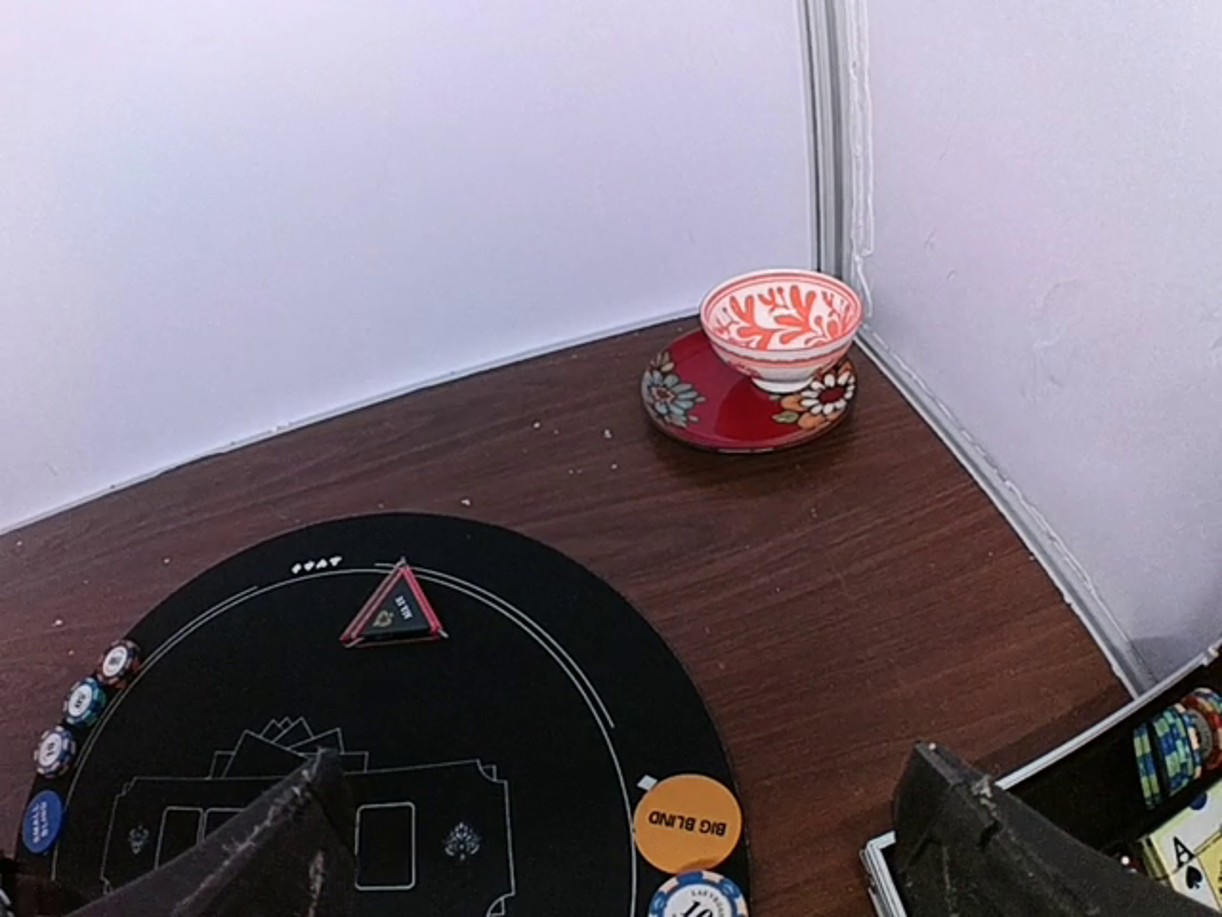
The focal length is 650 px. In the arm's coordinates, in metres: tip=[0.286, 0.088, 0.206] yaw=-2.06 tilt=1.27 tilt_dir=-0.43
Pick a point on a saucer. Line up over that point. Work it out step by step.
Saucer: at (745, 411)
Spot straight below the gripper: below the picture
Offset right in the picture ≈ 0.052 m
Offset up in the picture ≈ 0.329 m
Picture right, in the arm's axes = (cos(yaw), sin(yaw)) = (cos(-2.06), sin(-2.06)) = (-0.470, -0.883)
Picture up, in the arm's axes = (-sin(yaw), cos(yaw)) = (0.883, -0.470)
Move = offset right · picture right + offset up · picture up = 0.052 · (-0.470, -0.883) + 0.329 · (0.883, -0.470) = (0.266, -0.201) m
Target = tip + move = (0.286, 0.088) + (0.266, -0.201) = (0.552, -0.113) m
Distance to move = √(0.266² + (-0.201)²) = 0.333 m
Lined up before moving (within 0.02 m)? 0.333 ≥ 0.02, so no
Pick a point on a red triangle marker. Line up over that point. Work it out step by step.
Red triangle marker: at (396, 606)
Spot straight below the gripper: below the picture
Offset right in the picture ≈ -0.177 m
Offset up in the picture ≈ 0.186 m
Picture right, in the arm's axes = (cos(yaw), sin(yaw)) = (cos(-2.06), sin(-2.06)) = (-0.470, -0.883)
Picture up, in the arm's axes = (-sin(yaw), cos(yaw)) = (0.883, -0.470)
Move = offset right · picture right + offset up · picture up = -0.177 · (-0.470, -0.883) + 0.186 · (0.883, -0.470) = (0.247, 0.069) m
Target = tip + move = (0.286, 0.088) + (0.247, 0.069) = (0.533, 0.157) m
Distance to move = √(0.247² + 0.069²) = 0.256 m
Lined up before moving (within 0.02 m)? 0.256 ≥ 0.02, so no
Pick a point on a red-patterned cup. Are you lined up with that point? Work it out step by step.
Red-patterned cup: at (779, 325)
Spot straight below the gripper: below the picture
Offset right in the picture ≈ 0.093 m
Offset up in the picture ≈ 0.397 m
Picture right, in the arm's axes = (cos(yaw), sin(yaw)) = (cos(-2.06), sin(-2.06)) = (-0.470, -0.883)
Picture up, in the arm's axes = (-sin(yaw), cos(yaw)) = (0.883, -0.470)
Move = offset right · picture right + offset up · picture up = 0.093 · (-0.470, -0.883) + 0.397 · (0.883, -0.470) = (0.307, -0.269) m
Target = tip + move = (0.286, 0.088) + (0.307, -0.269) = (0.593, -0.181) m
Distance to move = √(0.307² + (-0.269)²) = 0.408 m
Lined up (within 0.02 m)? 0.408 ≥ 0.02, so no
